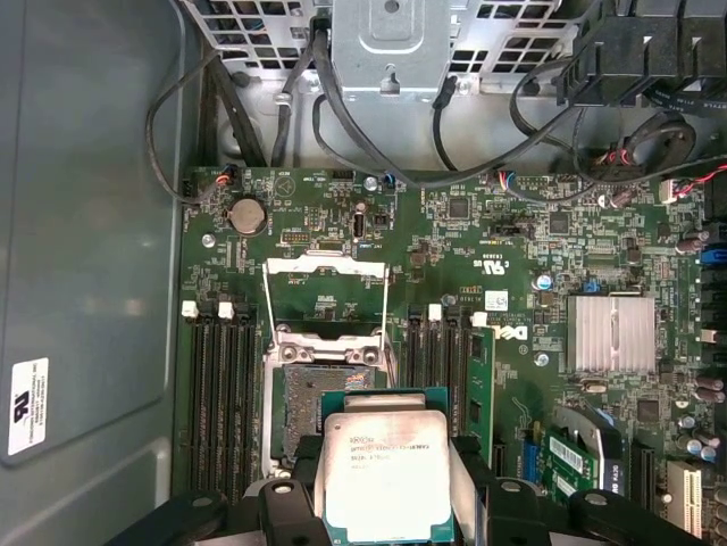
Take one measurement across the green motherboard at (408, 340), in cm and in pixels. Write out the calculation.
Actual size ≈ 29.8 cm
Opposite edges: (179, 333), (699, 349)
Size in the image = √((699 - 179)² + (349 - 333)²) = 520 px
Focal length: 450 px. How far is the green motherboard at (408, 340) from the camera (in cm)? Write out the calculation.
Distance from the camera = focal length × actual size / size in the image = 450 × 29.8 / 520 = 25.8 cm
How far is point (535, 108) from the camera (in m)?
0.277
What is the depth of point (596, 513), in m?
0.101
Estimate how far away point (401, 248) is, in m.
0.262
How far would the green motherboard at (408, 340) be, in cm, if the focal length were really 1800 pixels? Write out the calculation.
Distance from the camera = focal length × actual size / size in the image = 1800 × 29.8 / 520 = 103.2 cm
